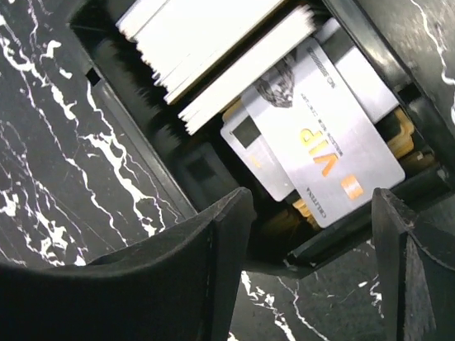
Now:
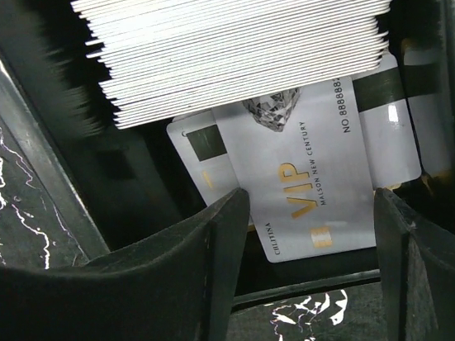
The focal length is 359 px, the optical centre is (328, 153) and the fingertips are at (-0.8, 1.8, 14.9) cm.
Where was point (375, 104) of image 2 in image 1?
[340, 55]
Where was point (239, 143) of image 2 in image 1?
[266, 124]
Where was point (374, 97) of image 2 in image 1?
[337, 50]
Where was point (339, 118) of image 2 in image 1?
[325, 79]
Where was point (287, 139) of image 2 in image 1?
[298, 110]
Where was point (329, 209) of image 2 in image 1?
[347, 158]
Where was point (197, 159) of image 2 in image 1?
[244, 148]
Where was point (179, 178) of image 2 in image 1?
[239, 168]
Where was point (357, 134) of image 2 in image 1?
[342, 85]
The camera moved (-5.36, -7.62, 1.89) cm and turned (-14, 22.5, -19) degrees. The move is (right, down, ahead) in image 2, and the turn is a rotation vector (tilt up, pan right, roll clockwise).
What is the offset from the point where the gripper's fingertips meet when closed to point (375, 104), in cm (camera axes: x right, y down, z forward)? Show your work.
In image 1: (340, 55)
Lens distortion: small
Corrected for the turn = (340, 55) rotated by (14, -22.5, 19) degrees = (243, -70)
Disparity in y = -70 − 104 = -174 px
Pixels from centre = -70 − 153 = -223 px
Depth = (focal length × move down − pixels from centre × move ahead) ÷ disparity = (359 × (-7.62) − (-223) × 1.89) ÷ (-174) = (-2735.58 − (-421.47)) ÷ (-174) = -2314.11 ÷ (-174) = 13.3 cm
Right of the camera = (x − centre x) × depth ÷ focal length = (375 − 328) × 13.3 ÷ 359 = 1.7 cm
Down from the camera = (y − centre y) × depth ÷ focal length = (104 − 153) × 13.3 ÷ 359 = -1.8 cm
From the fingertips = (right, down, depth) − fingertips = (1.7, -1.8, 13.3) − (-0.8, 1.8, 14.9) = (2.5, -3.6, -1.6) cm
Between the fingers? no
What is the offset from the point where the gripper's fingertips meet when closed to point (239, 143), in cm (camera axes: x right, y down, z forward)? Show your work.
In image 1: (266, 124)
Lens distortion: small
Corrected for the turn = (266, 124) rotated by (14, -22.5, 19) degrees = (127, -31)
Disparity in y = -31 − 143 = -174 px
Pixels from centre = -31 − 153 = -184 px
Depth = (focal length × move down − pixels from centre × move ahead) ÷ disparity = (359 × (-7.62) − (-184) × 1.89) ÷ (-174) = (-2735.58 − (-347.76)) ÷ (-174) = -2387.82 ÷ (-174) = 13.7 cm
Right of the camera = (x − centre x) × depth ÷ focal length = (239 − 328) × 13.7 ÷ 359 = -3.4 cm
Down from the camera = (y − centre y) × depth ÷ focal length = (143 − 153) × 13.7 ÷ 359 = -0.4 cm
From the fingertips = (right, down, depth) − fingertips = (-3.4, -0.4, 13.7) − (-0.8, 1.8, 14.9) = (-2.6, -2.2, -1.2) cm
Between the fingers? no
